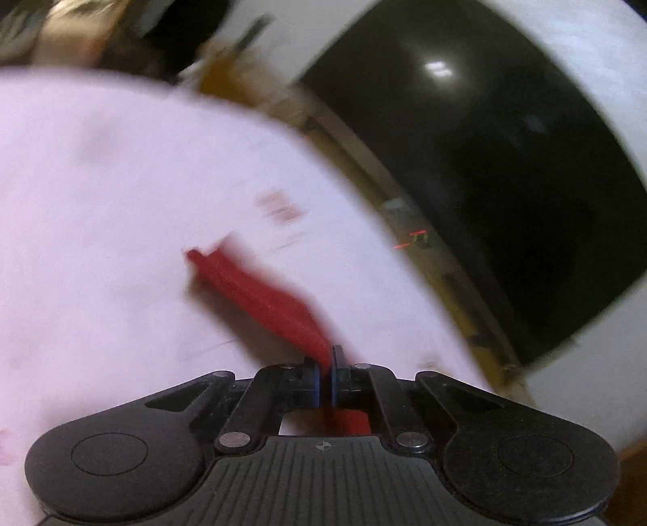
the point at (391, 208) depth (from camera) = 84.2 cm
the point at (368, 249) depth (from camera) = 36.2 cm
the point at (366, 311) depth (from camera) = 28.0 cm
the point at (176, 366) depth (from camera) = 13.7 cm
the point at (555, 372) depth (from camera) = 91.1 cm
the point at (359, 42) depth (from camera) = 73.8 cm
